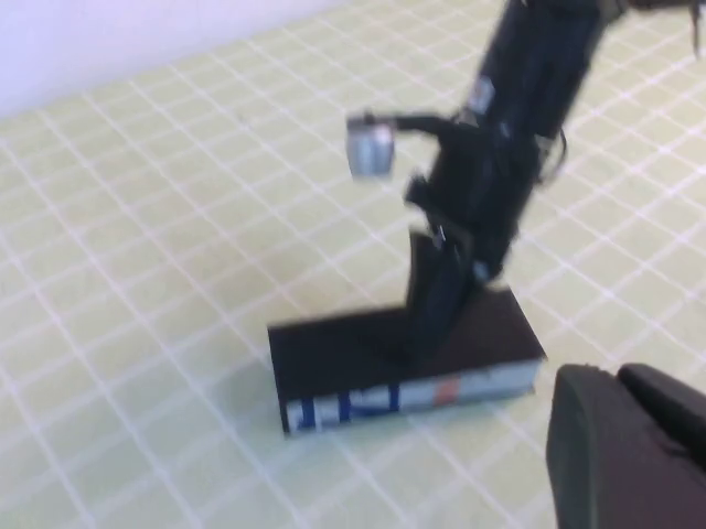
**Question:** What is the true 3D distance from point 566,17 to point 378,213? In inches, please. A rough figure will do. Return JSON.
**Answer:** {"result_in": 11}

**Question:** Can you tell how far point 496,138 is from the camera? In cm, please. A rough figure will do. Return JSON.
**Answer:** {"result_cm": 34}

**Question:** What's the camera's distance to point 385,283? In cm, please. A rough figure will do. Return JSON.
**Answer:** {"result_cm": 52}

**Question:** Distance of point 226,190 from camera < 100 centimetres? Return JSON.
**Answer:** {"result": true}

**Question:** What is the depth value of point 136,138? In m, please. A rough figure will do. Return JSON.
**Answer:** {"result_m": 0.65}

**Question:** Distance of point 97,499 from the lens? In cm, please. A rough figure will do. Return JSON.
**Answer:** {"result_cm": 41}

